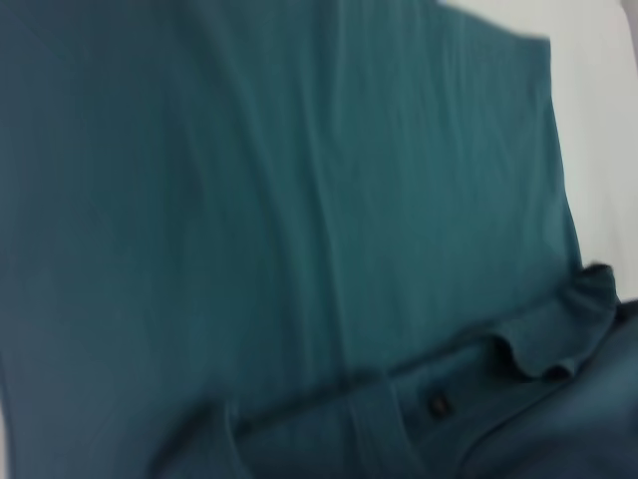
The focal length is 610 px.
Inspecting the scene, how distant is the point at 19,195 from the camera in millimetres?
230

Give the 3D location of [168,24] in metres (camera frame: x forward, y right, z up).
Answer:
(0.291, -0.068, 0.104)

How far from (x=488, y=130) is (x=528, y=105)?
0.090m

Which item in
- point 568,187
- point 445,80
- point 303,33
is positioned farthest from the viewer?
point 568,187

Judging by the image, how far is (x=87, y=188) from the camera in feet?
0.820

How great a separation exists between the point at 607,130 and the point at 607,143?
18 millimetres

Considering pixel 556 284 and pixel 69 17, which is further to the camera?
pixel 556 284

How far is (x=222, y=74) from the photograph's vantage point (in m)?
0.310

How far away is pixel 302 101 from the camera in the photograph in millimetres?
350

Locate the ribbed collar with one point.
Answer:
(558, 340)

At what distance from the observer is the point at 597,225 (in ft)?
2.102

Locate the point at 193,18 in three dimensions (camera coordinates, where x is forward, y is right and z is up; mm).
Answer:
(301, -58, 111)

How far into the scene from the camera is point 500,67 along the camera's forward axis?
0.539 meters

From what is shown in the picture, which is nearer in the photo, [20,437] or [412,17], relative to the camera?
[20,437]

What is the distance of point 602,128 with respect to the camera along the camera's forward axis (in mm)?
697

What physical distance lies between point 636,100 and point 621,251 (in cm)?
25.2

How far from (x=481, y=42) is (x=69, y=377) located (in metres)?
0.433

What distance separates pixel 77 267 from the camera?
0.243 meters
